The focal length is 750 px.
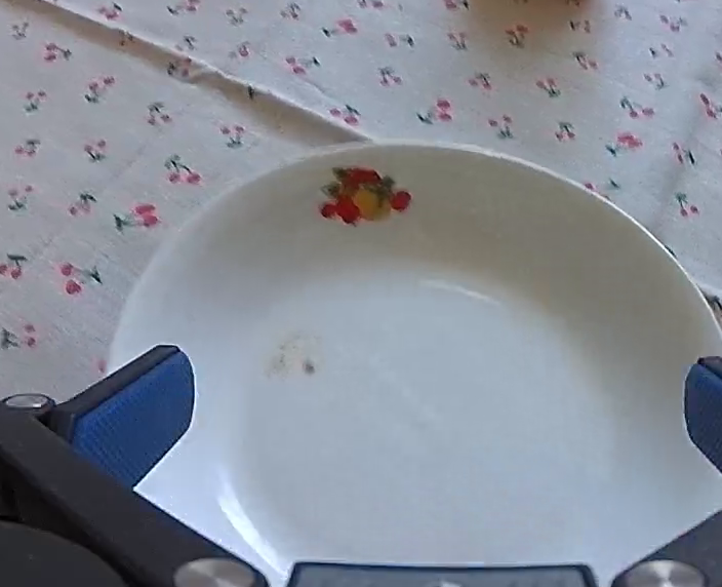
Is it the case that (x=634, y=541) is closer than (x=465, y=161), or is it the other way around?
(x=634, y=541)

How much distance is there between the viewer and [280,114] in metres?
0.331

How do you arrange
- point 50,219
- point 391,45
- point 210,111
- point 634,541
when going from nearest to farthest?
point 634,541 < point 50,219 < point 210,111 < point 391,45

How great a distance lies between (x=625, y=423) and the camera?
0.765ft

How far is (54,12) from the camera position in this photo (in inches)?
14.58

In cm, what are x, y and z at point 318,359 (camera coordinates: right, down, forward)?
(-1.4, 2.2, 25.1)

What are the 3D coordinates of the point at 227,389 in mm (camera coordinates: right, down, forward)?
(-43, 31, 240)

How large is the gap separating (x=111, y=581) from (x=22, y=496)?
1.14 inches

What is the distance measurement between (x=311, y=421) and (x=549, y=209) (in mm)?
106

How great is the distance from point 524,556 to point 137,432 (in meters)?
0.132

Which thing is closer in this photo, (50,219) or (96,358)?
(96,358)

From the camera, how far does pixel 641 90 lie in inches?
13.92

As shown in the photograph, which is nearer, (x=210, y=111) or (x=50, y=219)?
(x=50, y=219)

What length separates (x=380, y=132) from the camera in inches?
12.89

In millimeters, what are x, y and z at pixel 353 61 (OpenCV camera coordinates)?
(-5, -110, 354)

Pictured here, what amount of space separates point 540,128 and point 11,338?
9.45 inches

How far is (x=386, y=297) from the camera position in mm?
264

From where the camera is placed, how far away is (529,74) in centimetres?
35.5

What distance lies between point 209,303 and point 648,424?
0.144 m

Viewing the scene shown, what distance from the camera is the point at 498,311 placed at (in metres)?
0.262

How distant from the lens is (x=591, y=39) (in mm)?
375

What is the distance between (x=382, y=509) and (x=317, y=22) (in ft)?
0.828

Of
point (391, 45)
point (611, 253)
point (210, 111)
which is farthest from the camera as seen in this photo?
point (391, 45)
